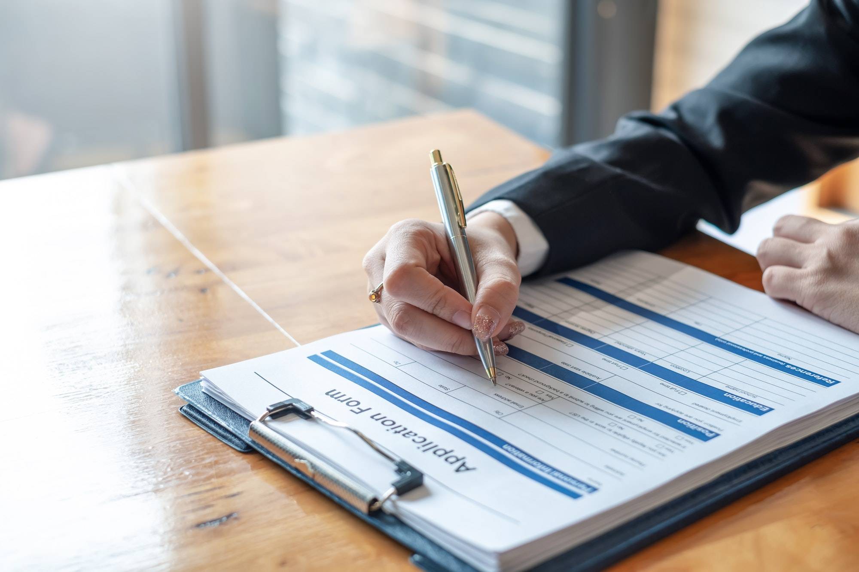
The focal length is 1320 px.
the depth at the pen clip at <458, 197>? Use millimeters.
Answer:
793 millimeters
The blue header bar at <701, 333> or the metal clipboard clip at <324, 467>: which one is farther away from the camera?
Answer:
The blue header bar
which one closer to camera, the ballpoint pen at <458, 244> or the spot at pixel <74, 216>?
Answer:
The ballpoint pen at <458, 244>
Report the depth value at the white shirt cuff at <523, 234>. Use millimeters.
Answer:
855 millimeters
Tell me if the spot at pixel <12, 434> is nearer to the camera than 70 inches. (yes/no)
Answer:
Yes
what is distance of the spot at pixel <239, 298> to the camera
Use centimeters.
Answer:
85.2 centimeters
